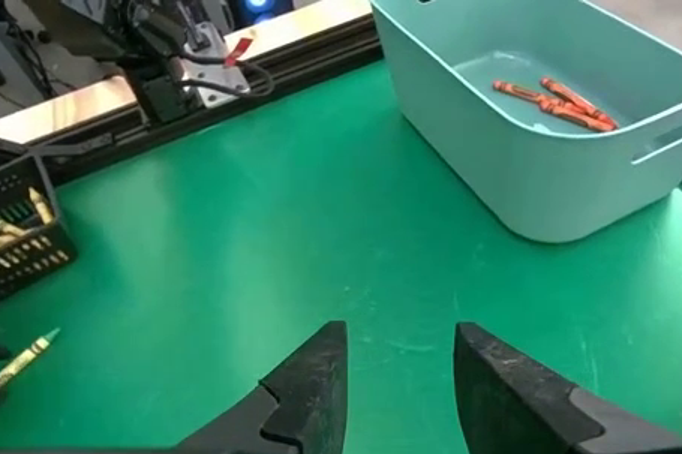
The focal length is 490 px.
Relative to the gripper, which way, left or right in the camera view, is the yellow crayon @ <42, 343>'s sideways misalignment?
left
Of the right or left border of the picture, which does the yellow crayon @ <42, 343> sit away from?
right
